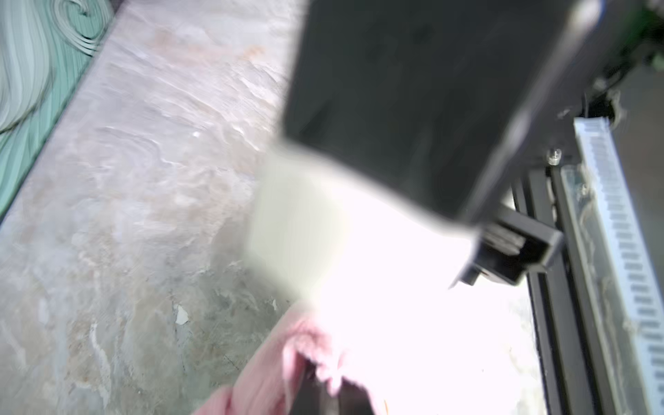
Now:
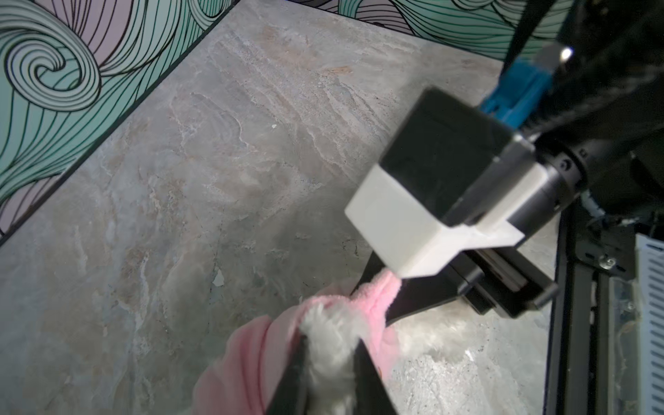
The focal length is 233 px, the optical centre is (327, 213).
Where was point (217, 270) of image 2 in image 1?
[177, 308]
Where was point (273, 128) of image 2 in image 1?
[196, 137]
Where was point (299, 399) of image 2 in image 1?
on the gripper
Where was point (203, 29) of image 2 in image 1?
[88, 54]
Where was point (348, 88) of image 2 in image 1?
[264, 68]
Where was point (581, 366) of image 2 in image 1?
[556, 263]
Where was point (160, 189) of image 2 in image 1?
[88, 245]
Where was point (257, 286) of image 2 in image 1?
[225, 308]
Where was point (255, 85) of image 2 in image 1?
[163, 97]
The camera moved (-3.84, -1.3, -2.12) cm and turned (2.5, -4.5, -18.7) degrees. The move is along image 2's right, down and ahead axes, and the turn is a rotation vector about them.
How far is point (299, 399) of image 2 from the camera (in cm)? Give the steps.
Same point in image 1: it moves with the camera, so can't triangulate
Depth by eye ≈ 6.1 cm
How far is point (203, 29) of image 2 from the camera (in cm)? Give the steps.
Same point in image 1: (88, 54)
Lens distortion: small, but non-square pixels can throw off triangulation
Depth by eye ≈ 53.4 cm
